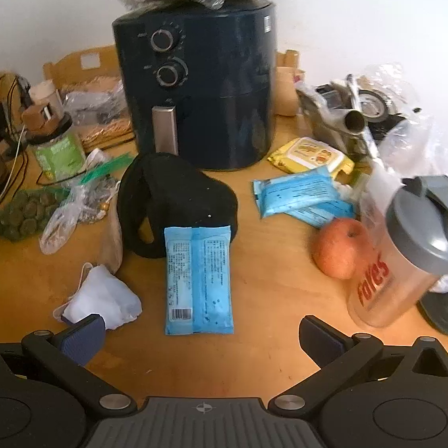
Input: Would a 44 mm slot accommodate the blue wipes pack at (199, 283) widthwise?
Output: No
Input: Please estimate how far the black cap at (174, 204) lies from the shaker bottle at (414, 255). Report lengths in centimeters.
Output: 25.1 cm
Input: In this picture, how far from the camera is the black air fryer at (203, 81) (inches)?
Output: 14.0 in
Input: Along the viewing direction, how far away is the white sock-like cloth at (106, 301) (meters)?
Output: 0.317 m
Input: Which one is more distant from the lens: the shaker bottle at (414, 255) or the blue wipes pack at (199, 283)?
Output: The blue wipes pack
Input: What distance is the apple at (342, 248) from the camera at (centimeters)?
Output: 31.7 cm
